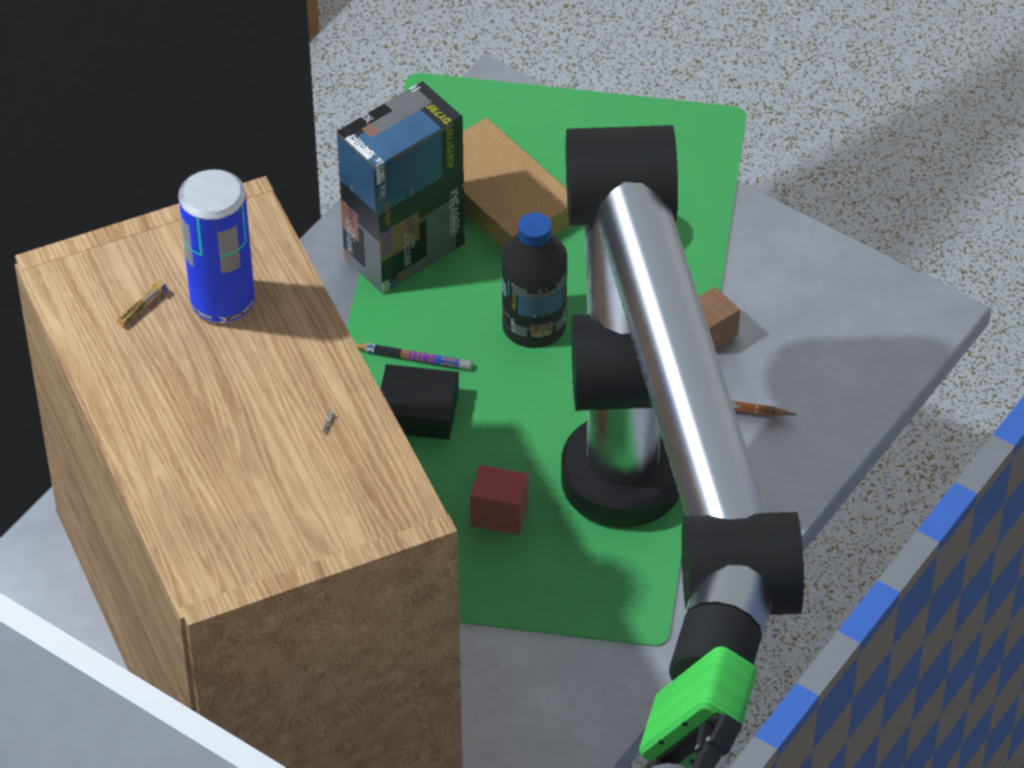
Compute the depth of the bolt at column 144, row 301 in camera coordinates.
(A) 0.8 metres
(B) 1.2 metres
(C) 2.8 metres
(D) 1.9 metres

C

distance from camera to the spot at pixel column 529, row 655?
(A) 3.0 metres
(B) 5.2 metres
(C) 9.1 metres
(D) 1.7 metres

A

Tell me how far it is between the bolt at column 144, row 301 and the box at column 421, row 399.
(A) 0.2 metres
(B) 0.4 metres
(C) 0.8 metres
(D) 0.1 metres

B

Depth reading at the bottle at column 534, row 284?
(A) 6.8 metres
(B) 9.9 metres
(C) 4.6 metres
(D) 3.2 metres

D

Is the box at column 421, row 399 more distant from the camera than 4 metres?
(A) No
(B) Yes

A

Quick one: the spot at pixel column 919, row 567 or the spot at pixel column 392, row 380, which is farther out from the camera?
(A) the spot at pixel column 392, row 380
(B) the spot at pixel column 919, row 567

A

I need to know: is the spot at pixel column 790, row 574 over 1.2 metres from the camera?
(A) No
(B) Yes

B

